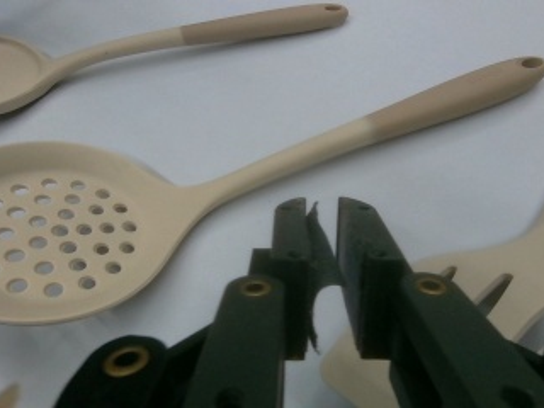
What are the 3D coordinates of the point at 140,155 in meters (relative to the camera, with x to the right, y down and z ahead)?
(-0.083, -0.031, 0.238)

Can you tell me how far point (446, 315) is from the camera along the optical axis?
62 mm

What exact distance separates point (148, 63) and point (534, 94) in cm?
27.0

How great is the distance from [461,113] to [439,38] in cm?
8.5

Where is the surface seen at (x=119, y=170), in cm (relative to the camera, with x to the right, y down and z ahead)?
(-8.5, -1.9, 21.1)

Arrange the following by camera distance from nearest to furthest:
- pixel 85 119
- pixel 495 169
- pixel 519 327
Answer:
pixel 519 327
pixel 495 169
pixel 85 119

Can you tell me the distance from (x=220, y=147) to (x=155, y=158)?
4.1 centimetres

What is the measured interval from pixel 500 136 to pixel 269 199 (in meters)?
0.137

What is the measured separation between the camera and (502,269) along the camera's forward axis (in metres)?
0.145

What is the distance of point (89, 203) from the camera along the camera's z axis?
19.7 centimetres

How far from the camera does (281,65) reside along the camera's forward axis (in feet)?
0.882

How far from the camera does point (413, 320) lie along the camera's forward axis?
64 mm

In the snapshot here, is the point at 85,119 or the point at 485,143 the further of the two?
the point at 85,119

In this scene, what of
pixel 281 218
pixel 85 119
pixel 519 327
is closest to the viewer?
pixel 281 218

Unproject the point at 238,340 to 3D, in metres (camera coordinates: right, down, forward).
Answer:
(-0.005, 0.021, 0.058)

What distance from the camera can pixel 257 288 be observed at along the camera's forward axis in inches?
2.90

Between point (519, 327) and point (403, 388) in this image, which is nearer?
point (403, 388)

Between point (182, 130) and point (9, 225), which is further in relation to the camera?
point (182, 130)

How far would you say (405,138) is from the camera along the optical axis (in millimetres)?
215

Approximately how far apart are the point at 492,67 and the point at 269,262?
213 millimetres

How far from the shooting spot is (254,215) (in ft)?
0.662

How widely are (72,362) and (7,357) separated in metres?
0.033

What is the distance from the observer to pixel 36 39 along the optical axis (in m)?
0.328
